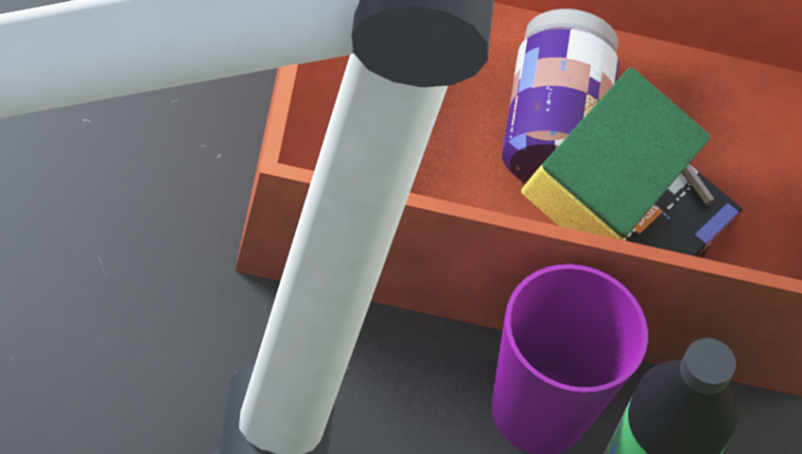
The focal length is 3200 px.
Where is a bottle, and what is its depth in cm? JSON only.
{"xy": [682, 405], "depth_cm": 186.3}
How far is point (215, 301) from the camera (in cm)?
202.8
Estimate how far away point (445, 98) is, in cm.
213.4
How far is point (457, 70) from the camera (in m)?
1.464
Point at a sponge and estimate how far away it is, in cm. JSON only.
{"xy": [617, 160], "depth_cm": 200.7}
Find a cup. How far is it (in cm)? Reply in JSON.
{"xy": [568, 348], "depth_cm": 201.5}
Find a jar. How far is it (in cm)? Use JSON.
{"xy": [556, 84], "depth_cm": 207.4}
